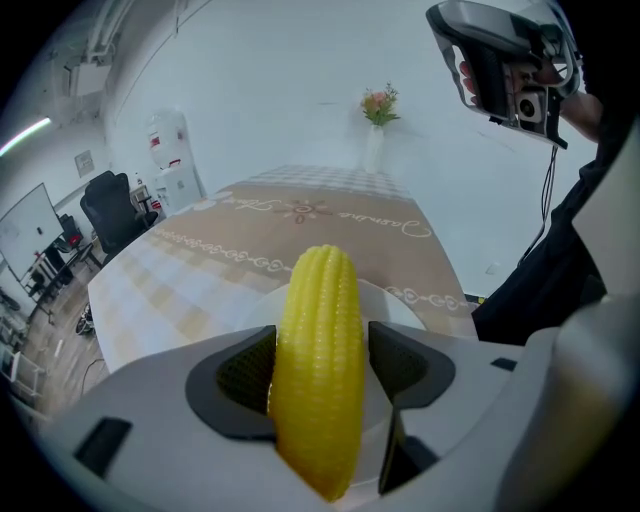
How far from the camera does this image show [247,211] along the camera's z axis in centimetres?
29.9

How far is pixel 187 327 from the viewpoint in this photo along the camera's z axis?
0.11 m

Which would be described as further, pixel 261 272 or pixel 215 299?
pixel 261 272

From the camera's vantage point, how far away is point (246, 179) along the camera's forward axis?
1.696 feet

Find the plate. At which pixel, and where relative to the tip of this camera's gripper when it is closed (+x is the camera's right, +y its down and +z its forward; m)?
(385, 307), offset (0.053, -0.001, 0.022)

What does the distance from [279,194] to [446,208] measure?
0.78m

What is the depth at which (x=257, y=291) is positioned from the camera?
15.2 centimetres

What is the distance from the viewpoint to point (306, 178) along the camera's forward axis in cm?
50.3

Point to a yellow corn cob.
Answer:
(318,350)

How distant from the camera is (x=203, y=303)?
0.14 metres

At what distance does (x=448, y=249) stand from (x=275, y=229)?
95.8 cm

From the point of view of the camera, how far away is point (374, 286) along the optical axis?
0.15m

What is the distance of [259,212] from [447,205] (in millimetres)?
834

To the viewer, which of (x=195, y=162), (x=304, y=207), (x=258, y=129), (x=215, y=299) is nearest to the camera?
(x=215, y=299)

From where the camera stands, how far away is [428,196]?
0.62 metres

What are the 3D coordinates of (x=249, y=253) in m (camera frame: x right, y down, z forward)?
(-0.099, 0.001, 0.198)

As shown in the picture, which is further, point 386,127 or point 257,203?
point 386,127

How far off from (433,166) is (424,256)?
2.076 feet

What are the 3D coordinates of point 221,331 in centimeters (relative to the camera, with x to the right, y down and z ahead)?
(-9.1, 7.3, 11.4)
